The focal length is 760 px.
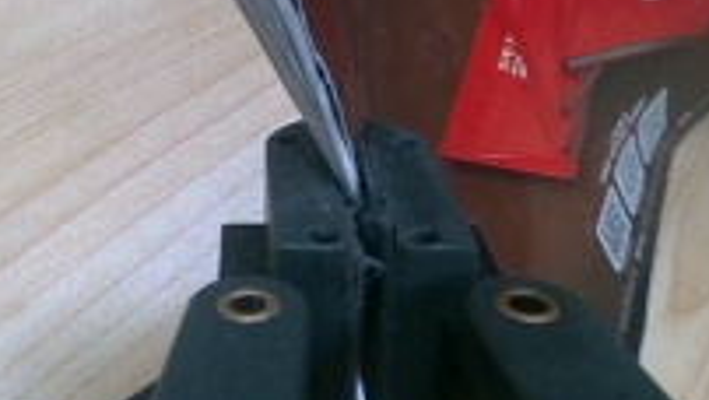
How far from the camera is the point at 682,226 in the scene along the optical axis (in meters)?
0.238

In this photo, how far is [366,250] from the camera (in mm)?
88

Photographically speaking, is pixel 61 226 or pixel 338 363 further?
pixel 61 226

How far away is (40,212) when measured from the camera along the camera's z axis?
0.177 meters

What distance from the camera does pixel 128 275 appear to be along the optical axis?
6.94 inches

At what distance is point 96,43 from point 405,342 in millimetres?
157

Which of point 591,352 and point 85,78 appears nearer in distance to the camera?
point 591,352

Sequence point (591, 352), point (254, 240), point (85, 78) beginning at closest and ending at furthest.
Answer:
point (591, 352), point (254, 240), point (85, 78)

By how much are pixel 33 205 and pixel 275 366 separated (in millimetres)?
133

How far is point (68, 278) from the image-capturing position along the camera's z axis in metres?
0.171

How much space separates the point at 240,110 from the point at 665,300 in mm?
128

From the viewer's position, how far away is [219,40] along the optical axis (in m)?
0.220

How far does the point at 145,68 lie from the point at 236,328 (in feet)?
0.504

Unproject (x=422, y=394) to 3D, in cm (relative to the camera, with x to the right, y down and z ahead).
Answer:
(0.7, 2.1, 8.5)

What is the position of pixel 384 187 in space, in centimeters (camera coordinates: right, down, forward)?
(0.3, -0.2, 9.3)

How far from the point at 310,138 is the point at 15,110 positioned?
113 millimetres

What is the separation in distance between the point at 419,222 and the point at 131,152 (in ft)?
0.412

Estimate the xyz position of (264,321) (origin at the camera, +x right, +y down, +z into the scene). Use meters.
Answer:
(-0.008, 0.011, 0.071)

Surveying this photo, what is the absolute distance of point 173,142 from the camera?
0.650 feet

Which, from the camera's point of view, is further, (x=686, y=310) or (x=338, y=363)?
(x=686, y=310)

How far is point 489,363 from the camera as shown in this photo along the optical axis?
0.070m

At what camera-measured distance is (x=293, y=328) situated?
7.0 centimetres

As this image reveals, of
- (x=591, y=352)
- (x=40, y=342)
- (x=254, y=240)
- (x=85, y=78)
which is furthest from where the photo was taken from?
(x=85, y=78)
